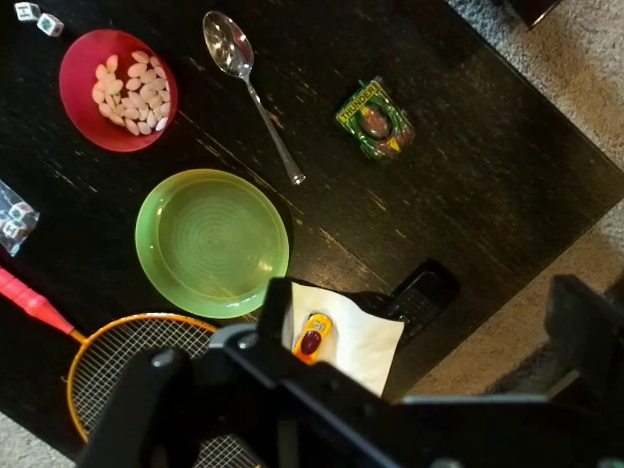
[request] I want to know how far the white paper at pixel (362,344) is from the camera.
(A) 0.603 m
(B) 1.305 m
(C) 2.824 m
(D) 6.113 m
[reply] A
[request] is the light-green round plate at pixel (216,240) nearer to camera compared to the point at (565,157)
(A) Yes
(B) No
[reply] B
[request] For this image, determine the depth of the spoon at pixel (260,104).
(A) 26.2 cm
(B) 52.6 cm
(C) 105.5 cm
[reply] B
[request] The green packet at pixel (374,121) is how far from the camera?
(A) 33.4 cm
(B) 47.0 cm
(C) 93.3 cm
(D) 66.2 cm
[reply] B
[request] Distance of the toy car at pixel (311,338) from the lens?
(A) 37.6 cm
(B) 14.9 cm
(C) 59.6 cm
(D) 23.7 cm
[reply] C
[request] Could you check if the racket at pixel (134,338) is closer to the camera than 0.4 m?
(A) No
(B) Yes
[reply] A
